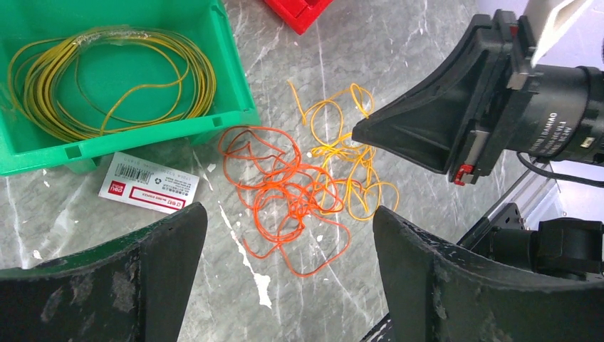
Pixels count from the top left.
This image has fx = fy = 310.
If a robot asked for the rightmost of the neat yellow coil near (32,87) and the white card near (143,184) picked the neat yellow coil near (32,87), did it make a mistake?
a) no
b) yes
b
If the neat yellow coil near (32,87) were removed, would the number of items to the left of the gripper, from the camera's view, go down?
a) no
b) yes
b
